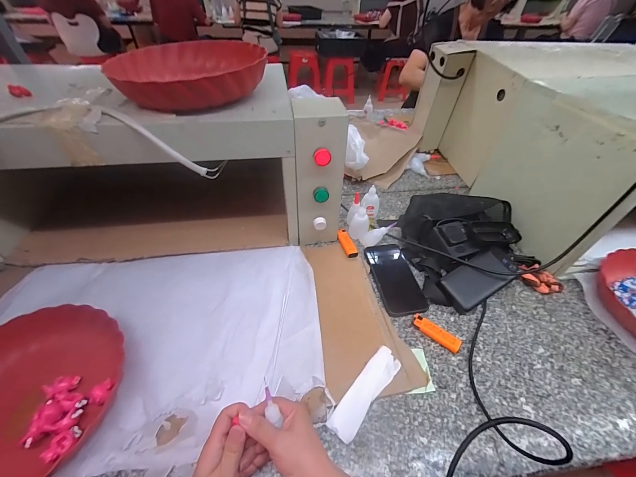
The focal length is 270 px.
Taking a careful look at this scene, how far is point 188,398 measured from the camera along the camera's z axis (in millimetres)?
374

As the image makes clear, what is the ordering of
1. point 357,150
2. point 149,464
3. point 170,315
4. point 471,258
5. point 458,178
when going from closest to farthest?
point 149,464 → point 170,315 → point 471,258 → point 357,150 → point 458,178

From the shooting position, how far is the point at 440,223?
56.7 cm

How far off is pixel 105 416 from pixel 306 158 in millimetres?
462

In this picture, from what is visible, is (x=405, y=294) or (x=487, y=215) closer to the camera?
(x=405, y=294)

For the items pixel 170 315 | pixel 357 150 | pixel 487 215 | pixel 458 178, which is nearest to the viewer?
pixel 170 315

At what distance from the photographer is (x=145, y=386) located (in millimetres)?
380

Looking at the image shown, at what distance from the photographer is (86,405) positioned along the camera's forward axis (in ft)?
1.21

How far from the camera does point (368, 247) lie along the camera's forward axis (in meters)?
0.59

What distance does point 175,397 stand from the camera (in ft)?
1.23

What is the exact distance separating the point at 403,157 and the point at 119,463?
862 mm

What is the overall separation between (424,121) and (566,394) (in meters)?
0.73

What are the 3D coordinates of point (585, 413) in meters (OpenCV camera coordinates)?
(0.381, 0.250, 0.382)

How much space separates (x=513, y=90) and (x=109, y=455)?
0.96 metres

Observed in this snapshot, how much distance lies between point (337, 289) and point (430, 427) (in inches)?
9.72

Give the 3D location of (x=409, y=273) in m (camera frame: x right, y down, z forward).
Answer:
(0.183, 0.069, 0.534)

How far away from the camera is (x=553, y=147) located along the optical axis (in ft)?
1.67

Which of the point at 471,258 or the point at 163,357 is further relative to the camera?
the point at 471,258

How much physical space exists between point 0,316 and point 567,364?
37.37 inches

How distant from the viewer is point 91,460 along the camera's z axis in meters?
0.33

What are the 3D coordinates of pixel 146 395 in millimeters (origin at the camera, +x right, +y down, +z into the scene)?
(-240, 219, 374)

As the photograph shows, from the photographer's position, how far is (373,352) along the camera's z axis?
426mm

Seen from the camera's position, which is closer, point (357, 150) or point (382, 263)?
point (382, 263)
